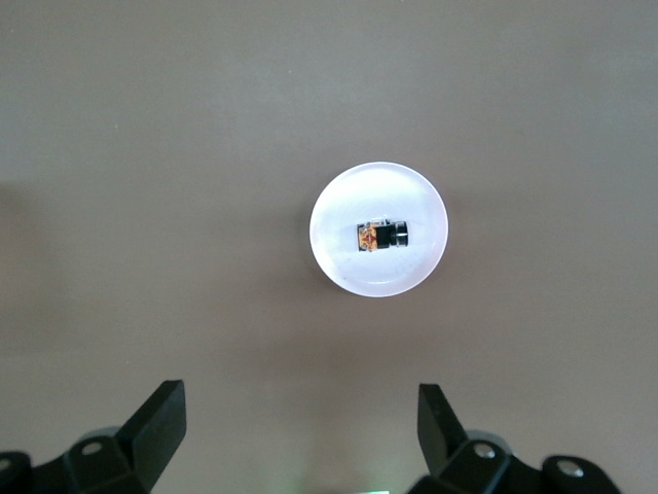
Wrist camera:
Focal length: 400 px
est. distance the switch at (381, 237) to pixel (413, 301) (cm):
11.8
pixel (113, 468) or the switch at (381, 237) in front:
pixel (113, 468)
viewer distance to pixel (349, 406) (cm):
62.2
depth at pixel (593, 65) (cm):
49.5
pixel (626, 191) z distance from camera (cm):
53.3
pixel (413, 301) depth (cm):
57.7
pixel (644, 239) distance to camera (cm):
54.8
